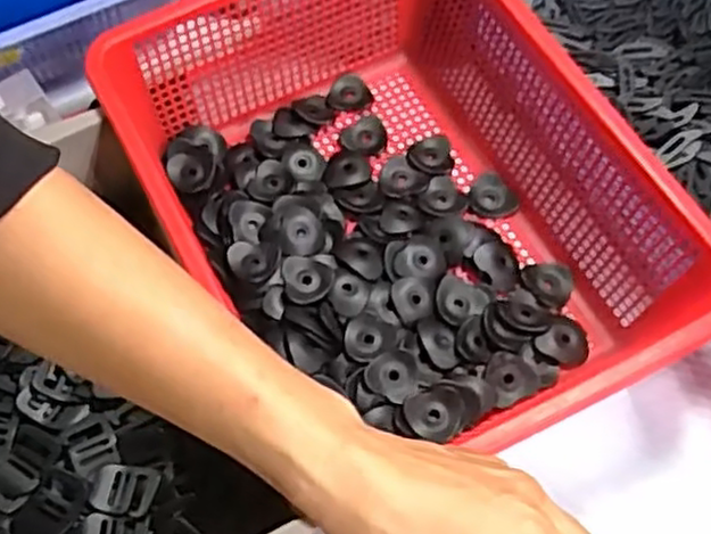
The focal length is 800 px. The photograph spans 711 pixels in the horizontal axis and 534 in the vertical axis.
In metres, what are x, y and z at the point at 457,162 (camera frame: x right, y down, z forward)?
(0.074, -0.077, 0.606)

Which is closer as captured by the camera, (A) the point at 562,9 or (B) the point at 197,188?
(B) the point at 197,188

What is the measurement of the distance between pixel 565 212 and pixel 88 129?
32.3cm

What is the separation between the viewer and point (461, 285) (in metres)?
0.552

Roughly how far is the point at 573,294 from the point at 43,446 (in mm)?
361

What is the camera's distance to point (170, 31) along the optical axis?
1.739 feet

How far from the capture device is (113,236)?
310mm

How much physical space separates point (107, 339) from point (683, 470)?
38.3 centimetres

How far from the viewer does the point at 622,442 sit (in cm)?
52.2

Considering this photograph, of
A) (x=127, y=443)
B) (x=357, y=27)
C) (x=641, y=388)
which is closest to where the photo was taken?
(x=127, y=443)

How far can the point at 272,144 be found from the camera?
600 millimetres

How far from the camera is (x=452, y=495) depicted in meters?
0.293

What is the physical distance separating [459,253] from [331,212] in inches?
3.69

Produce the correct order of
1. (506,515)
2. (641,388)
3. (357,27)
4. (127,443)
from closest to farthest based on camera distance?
(506,515) → (127,443) → (641,388) → (357,27)

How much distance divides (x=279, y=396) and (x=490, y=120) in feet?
1.209

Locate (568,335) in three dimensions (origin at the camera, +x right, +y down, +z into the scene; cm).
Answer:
(13.8, 4.5, 54.5)

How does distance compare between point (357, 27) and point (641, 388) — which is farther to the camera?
point (357, 27)

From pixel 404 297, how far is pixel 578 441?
141 mm

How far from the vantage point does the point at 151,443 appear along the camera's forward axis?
481 millimetres

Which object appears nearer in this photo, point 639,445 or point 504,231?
point 639,445

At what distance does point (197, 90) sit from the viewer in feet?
1.899

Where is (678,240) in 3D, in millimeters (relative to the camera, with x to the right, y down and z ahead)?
(182, -15, 479)

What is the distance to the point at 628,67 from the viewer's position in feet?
2.041
